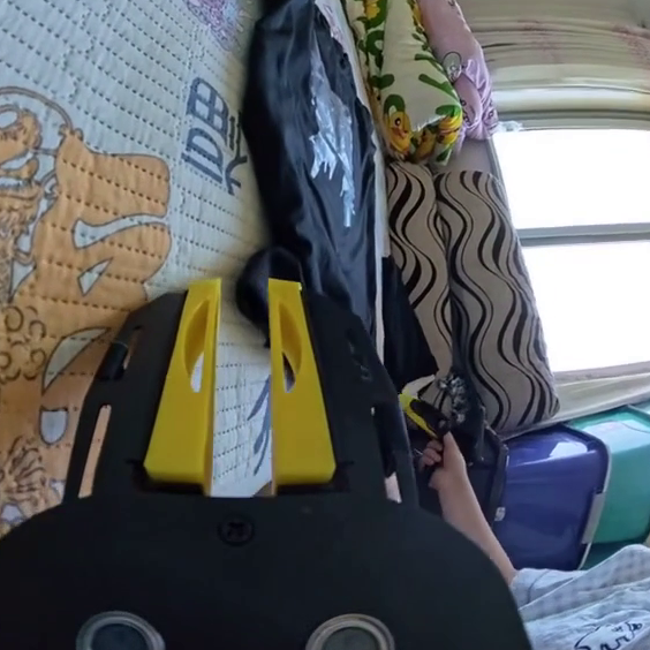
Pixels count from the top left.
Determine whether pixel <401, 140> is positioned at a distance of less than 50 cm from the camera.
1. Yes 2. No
2
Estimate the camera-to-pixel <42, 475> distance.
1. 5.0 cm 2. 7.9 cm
2
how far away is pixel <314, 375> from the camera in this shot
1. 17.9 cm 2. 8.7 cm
2
